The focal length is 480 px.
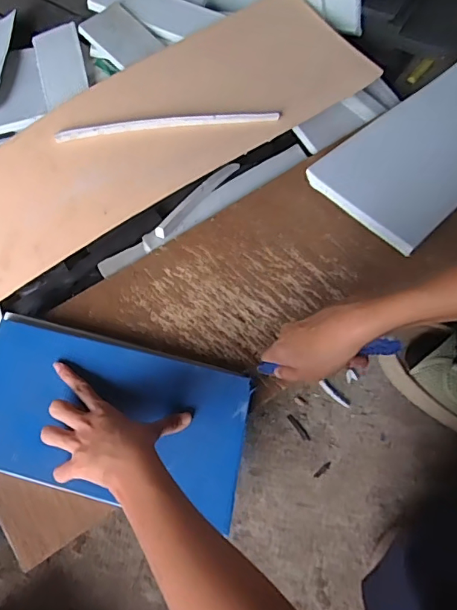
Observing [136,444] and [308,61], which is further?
[308,61]

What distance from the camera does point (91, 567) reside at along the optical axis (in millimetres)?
511

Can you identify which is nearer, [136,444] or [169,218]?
[136,444]

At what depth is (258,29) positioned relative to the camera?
0.66 m

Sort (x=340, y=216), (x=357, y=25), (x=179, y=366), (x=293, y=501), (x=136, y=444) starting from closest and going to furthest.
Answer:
(x=136, y=444) < (x=179, y=366) < (x=293, y=501) < (x=340, y=216) < (x=357, y=25)

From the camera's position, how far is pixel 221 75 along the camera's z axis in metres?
0.61

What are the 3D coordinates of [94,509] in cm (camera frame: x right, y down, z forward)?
(-13.7, 20.2, 47.4)

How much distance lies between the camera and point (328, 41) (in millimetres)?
673

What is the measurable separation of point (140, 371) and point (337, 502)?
0.876ft

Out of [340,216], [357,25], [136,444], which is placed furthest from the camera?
[357,25]

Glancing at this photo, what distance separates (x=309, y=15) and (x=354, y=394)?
1.711 ft

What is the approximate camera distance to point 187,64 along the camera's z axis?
0.61 meters

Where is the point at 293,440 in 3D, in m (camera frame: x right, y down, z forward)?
(0.067, 0.155, 0.601)

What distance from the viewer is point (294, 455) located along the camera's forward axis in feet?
1.95

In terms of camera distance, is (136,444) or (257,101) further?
(257,101)

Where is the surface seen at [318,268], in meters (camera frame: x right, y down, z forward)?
(0.100, -0.048, 0.617)

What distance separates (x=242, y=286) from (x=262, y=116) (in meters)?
0.21

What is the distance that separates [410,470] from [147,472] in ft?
1.23

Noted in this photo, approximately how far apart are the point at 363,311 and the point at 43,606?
0.43m

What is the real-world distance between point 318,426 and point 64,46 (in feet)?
2.04

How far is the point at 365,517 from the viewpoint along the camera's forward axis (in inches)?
22.88

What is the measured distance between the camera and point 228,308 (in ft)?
1.90

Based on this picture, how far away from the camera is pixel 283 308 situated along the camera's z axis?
23.27 inches
